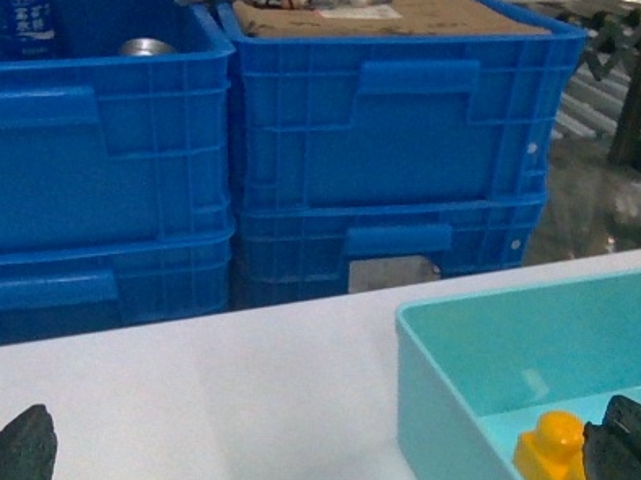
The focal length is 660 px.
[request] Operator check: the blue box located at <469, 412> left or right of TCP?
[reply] right
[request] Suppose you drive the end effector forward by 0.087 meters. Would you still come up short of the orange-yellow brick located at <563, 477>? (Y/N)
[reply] Y
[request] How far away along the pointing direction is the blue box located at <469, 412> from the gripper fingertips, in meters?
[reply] 0.155 meters
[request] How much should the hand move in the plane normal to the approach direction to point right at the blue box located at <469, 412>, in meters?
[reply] right: 0.085 meters, down: 0.146 meters
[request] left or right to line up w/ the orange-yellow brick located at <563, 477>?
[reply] right
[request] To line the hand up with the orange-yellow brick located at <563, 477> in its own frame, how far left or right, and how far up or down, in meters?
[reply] right: 0.145 meters, down: 0.201 meters
